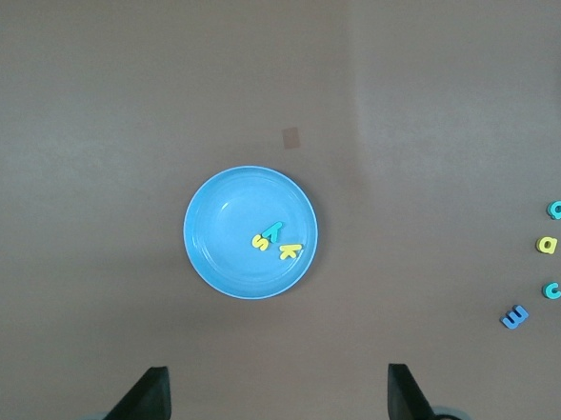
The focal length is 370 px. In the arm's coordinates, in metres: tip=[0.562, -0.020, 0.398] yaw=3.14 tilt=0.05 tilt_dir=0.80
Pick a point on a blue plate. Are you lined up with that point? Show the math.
Blue plate: pixel (242, 200)
Going straight down, the gripper lands at: (306, 242)
Offset right in the picture ≈ -0.094 m
Offset up in the picture ≈ 0.064 m
Picture right, in the arm's axes = (cos(yaw), sin(yaw)) = (cos(3.14), sin(3.14)) = (-1.000, 0.002)
Picture up, in the arm's axes = (-sin(yaw), cos(yaw)) = (-0.002, -1.000)
Move = offset right * picture right + offset up * picture up = -0.094 * (-1.000, 0.002) + 0.064 * (-0.002, -1.000) = (0.094, -0.064) m
Target = tip + move = (0.562, -0.020) + (0.094, -0.064) = (0.656, -0.084) m
Length of the move = sqrt(0.094^2 + (-0.064)^2) = 0.114 m
Lined up (within 0.02 m)? 0.114 >= 0.02, so no
